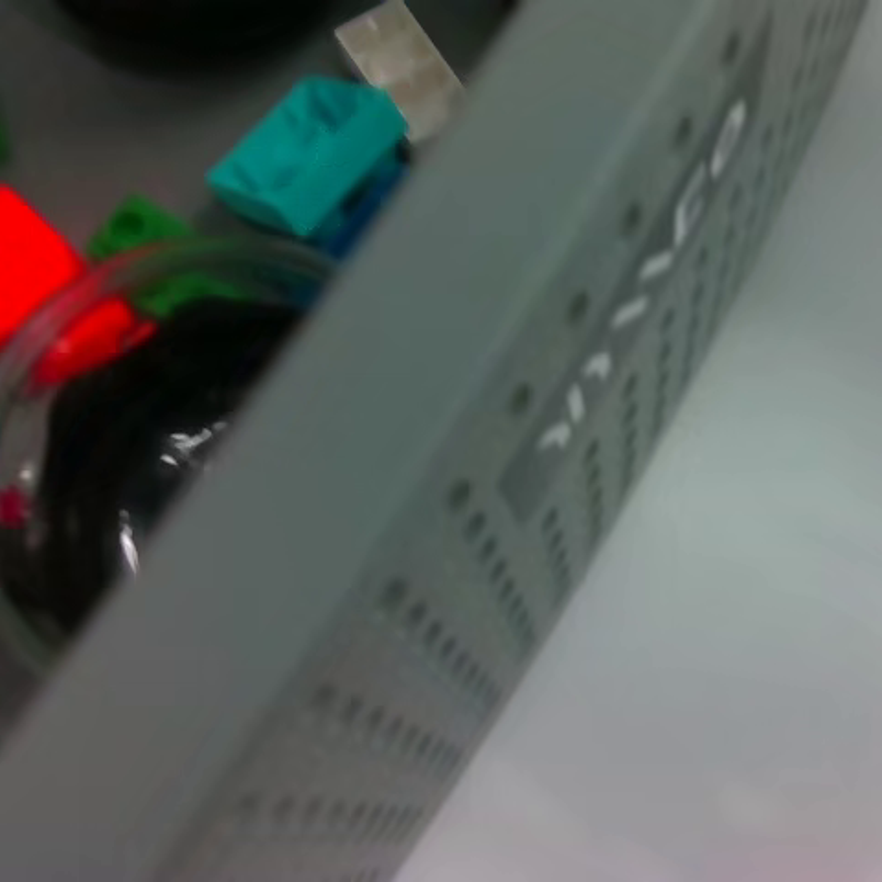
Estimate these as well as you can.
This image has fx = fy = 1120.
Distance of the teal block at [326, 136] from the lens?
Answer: around 22.5 centimetres
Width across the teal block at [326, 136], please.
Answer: around 3.6 centimetres
